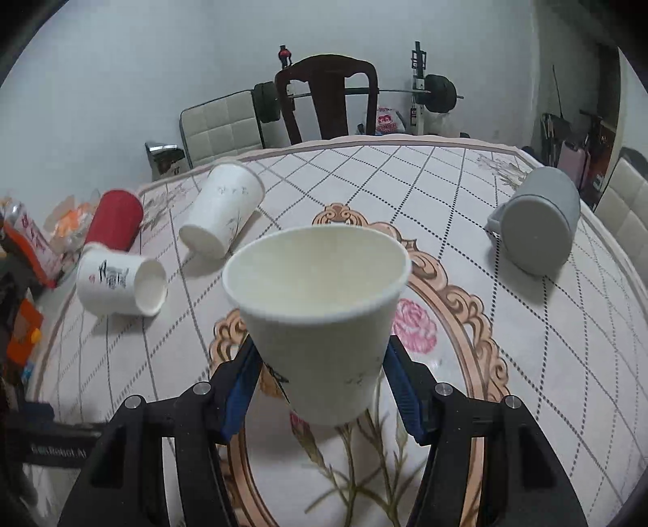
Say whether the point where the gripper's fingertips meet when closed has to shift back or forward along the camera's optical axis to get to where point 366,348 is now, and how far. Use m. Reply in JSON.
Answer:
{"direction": "back", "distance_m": 0.049}

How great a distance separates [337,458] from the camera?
0.372 ft

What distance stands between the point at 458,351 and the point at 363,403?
79mm

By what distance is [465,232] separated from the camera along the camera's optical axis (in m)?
0.22

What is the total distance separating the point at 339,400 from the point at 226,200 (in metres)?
0.20

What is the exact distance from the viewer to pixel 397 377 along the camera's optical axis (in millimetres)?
90

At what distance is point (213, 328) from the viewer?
18.2 centimetres

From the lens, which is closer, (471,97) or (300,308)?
(300,308)

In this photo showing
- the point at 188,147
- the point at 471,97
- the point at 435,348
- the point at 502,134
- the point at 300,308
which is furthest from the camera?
the point at 502,134

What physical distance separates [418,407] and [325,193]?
0.869ft

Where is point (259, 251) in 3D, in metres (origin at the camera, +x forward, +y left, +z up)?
(0.106, 0.027, 0.010)

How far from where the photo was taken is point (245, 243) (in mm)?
246

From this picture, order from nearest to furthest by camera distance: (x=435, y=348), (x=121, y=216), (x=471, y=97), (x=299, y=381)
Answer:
(x=299, y=381) < (x=435, y=348) < (x=121, y=216) < (x=471, y=97)

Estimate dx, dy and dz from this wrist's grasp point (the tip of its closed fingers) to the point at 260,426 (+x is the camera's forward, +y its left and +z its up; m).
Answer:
(0.001, 0.039, -0.056)

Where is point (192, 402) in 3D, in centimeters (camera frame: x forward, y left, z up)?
(6.6, 4.2, -4.1)

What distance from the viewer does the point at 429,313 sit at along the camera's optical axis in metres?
0.17

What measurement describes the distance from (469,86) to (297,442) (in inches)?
103.05

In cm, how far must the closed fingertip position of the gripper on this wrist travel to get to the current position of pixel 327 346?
5.8

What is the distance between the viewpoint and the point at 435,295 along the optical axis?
17.9 cm

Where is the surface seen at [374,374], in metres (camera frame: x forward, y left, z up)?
(0.100, -0.022, -0.042)

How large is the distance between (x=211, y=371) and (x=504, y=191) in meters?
0.40

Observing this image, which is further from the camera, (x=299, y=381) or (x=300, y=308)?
(x=300, y=308)

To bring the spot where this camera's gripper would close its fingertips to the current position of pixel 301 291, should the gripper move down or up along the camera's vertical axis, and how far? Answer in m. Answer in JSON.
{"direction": "up", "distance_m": 0.029}

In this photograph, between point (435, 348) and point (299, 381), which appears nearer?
point (299, 381)

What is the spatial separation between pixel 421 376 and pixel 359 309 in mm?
41

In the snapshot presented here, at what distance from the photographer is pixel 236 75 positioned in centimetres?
140.7

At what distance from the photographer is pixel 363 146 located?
1.277 ft
